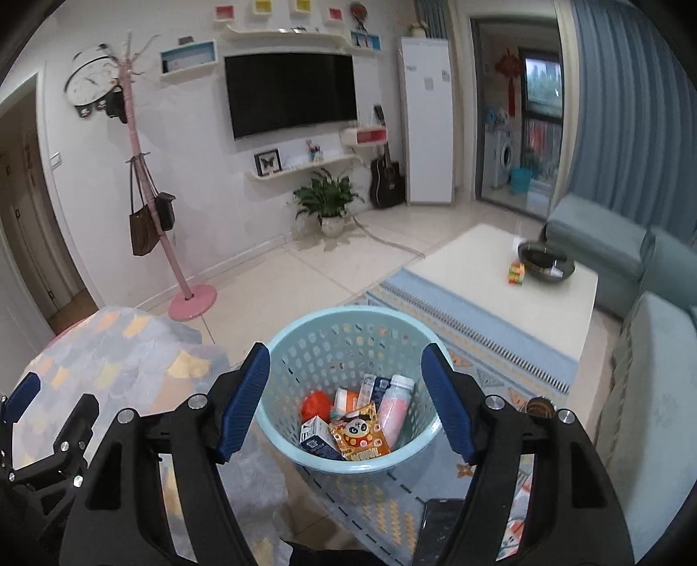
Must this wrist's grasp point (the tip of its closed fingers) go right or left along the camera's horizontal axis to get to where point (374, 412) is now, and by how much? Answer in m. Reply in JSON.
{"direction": "right", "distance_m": 0.041}

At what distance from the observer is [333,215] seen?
6.630 ft

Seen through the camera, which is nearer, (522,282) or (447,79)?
(522,282)

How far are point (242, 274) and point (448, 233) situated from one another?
1.646 meters

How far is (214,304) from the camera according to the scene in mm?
1565

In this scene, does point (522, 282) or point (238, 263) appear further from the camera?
point (238, 263)

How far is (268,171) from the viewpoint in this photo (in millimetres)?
1787

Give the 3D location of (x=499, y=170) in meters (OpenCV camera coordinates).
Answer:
(2.069, -1.549, 3.022)

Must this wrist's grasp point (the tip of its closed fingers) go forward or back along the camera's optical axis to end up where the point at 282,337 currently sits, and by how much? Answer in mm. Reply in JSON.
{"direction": "forward", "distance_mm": 272}

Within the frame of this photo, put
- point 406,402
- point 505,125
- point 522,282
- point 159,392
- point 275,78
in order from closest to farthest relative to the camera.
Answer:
point 159,392 < point 406,402 < point 522,282 < point 275,78 < point 505,125

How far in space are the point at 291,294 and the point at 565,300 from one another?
141.7 cm

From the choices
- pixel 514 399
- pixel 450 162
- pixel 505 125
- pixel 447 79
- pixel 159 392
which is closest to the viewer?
pixel 159 392

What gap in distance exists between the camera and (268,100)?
149.4 cm

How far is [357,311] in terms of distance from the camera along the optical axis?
17.31 inches

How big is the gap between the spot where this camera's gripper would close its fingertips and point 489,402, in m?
0.072

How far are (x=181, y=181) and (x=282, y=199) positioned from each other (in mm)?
811

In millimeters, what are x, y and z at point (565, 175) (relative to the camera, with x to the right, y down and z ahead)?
(1950, -968, 1667)

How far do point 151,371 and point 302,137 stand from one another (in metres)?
2.046

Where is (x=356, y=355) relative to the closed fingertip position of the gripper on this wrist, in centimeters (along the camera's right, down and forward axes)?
(1.4, 9.9, 35.9)

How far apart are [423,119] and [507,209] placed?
4.420ft

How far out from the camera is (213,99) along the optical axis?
4.282ft

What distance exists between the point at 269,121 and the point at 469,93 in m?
2.029

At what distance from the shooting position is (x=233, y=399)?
0.257 ft

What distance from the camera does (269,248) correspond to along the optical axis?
2077 mm

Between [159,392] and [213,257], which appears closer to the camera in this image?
[159,392]

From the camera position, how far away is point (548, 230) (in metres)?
1.259

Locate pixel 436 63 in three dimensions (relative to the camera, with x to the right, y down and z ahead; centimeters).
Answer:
(80.6, -200.3, 173.2)
